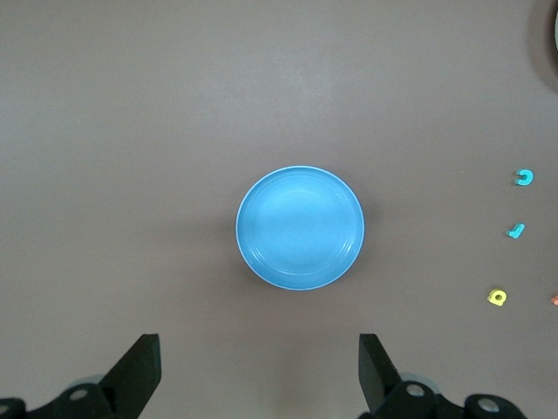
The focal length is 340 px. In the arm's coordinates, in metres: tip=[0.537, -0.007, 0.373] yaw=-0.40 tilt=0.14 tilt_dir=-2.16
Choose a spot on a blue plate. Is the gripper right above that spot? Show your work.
Blue plate: pixel (299, 218)
Where the gripper would land: (281, 198)
Gap right in the picture: about 0.028 m
Gap up in the picture: about -0.033 m
Picture right, in the arm's axes = (cos(yaw), sin(yaw)) = (cos(-0.40), sin(-0.40)) = (0.921, -0.389)
Picture up, in the arm's axes = (-sin(yaw), cos(yaw)) = (0.389, 0.921)
Move = gap right * picture right + gap up * picture up = 0.028 * (0.921, -0.389) + (-0.033) * (0.389, 0.921) = (0.013, -0.041) m
Goal = tip + move = (0.537, -0.007) + (0.013, -0.041) = (0.550, -0.048) m
Length of the move = sqrt(0.013^2 + (-0.041)^2) = 0.043 m
Lined up (within 0.02 m)? 0.043 >= 0.02, so no
